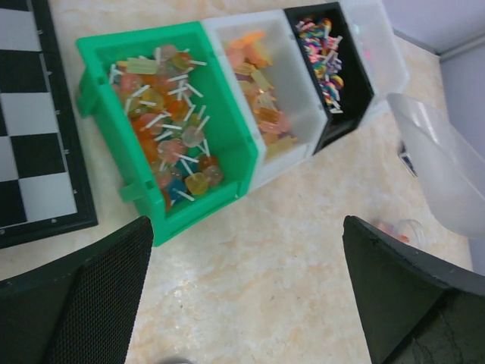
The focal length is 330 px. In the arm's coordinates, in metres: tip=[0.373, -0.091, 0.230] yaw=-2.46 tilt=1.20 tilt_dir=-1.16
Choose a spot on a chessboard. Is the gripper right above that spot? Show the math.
Chessboard: at (7, 189)
Spot straight below the gripper: (129, 245)
Error right in the image ≈ -0.101 m
Error up in the image ≈ 0.039 m
Image right, in the arm's axes = (cos(yaw), sin(yaw)) = (cos(-2.46), sin(-2.46)) = (-0.777, -0.630)
Image up, in the arm's axes = (-sin(yaw), cos(yaw)) = (0.630, -0.777)
Move = error right × image right + error up × image up = -0.101 × (-0.777, -0.630) + 0.039 × (0.630, -0.777) = (0.103, 0.033) m
Target = tip + move = (0.373, -0.091) + (0.103, 0.033) = (0.476, -0.058) m
Length of the move = √(0.103² + 0.033²) = 0.108 m
Lined up (within 0.02 m)? 0.108 ≥ 0.02, so no
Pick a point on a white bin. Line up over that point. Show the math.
White bin: at (295, 92)
Spot straight below the gripper: (129, 245)
Error right in the image ≈ 0.172 m
Error up in the image ≈ 0.190 m
Image right, in the arm's axes = (cos(yaw), sin(yaw)) = (cos(-2.46), sin(-2.46)) = (-0.777, -0.630)
Image up, in the arm's axes = (-sin(yaw), cos(yaw)) = (0.630, -0.777)
Move = error right × image right + error up × image up = 0.172 × (-0.777, -0.630) + 0.190 × (0.630, -0.777) = (-0.014, -0.256) m
Target = tip + move = (0.373, -0.091) + (-0.014, -0.256) = (0.359, -0.347) m
Length of the move = √((-0.014)² + (-0.256)²) = 0.256 m
Lined up before moving (within 0.02 m)? 0.256 ≥ 0.02, so no
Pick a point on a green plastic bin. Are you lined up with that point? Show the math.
Green plastic bin: at (107, 48)
Spot straight below the gripper: (129, 245)
Error right in the image ≈ -0.050 m
Error up in the image ≈ 0.150 m
Image right, in the arm's axes = (cos(yaw), sin(yaw)) = (cos(-2.46), sin(-2.46)) = (-0.777, -0.630)
Image up, in the arm's axes = (-sin(yaw), cos(yaw)) = (0.630, -0.777)
Move = error right × image right + error up × image up = -0.050 × (-0.777, -0.630) + 0.150 × (0.630, -0.777) = (0.133, -0.085) m
Target = tip + move = (0.373, -0.091) + (0.133, -0.085) = (0.506, -0.176) m
Length of the move = √(0.133² + (-0.085)²) = 0.158 m
Lined up (within 0.02 m)? 0.158 ≥ 0.02, so no
